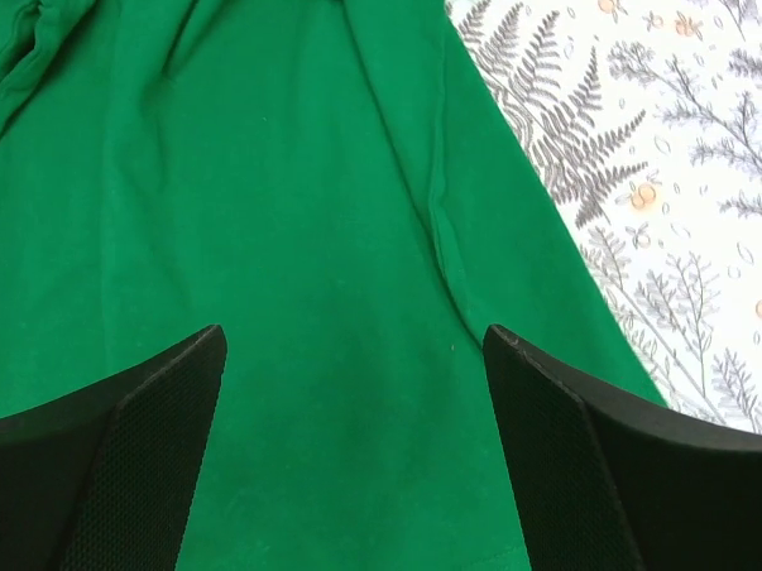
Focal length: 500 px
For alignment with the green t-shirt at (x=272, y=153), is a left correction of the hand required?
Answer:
Yes.
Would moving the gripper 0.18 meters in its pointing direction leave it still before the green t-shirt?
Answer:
No.
